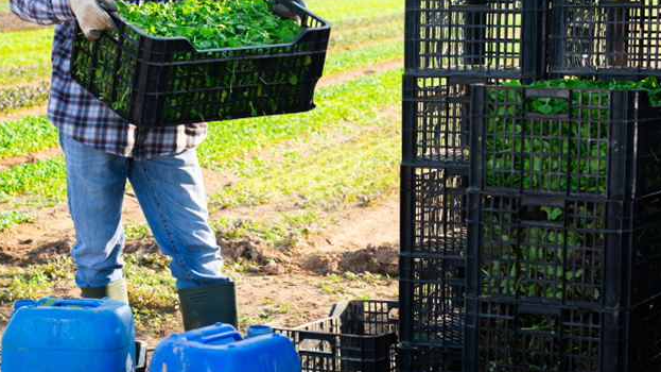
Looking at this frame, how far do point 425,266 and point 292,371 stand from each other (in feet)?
3.71

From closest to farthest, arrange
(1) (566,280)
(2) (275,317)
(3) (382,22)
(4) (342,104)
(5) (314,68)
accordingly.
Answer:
(1) (566,280) → (5) (314,68) → (2) (275,317) → (4) (342,104) → (3) (382,22)

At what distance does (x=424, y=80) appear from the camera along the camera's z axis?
4.23m

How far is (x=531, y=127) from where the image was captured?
11.3ft

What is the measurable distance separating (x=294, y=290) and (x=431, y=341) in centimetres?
233

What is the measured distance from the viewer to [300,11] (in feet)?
13.7

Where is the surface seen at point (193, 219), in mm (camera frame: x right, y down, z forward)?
(-556, 135, 4344)

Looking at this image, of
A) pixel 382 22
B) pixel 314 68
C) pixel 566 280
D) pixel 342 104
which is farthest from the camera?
pixel 382 22

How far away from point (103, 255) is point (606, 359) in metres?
2.00

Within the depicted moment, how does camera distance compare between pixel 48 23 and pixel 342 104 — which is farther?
pixel 342 104

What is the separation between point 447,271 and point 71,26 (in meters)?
1.78

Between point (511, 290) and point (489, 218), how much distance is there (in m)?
0.25

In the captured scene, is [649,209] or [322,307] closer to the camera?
[649,209]

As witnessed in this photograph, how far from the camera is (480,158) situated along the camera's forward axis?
351cm

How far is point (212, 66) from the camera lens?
12.3ft

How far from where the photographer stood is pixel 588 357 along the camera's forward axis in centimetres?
342

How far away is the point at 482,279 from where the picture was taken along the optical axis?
358 cm

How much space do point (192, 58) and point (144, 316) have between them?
8.62 ft

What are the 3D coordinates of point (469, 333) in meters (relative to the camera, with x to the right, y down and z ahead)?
(0.47, 0.49, 3.60)

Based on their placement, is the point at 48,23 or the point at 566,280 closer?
the point at 566,280

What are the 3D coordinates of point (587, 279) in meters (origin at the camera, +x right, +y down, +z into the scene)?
(0.83, 0.30, 3.44)

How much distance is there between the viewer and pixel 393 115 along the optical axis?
14.8 m

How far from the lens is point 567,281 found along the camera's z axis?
3438mm
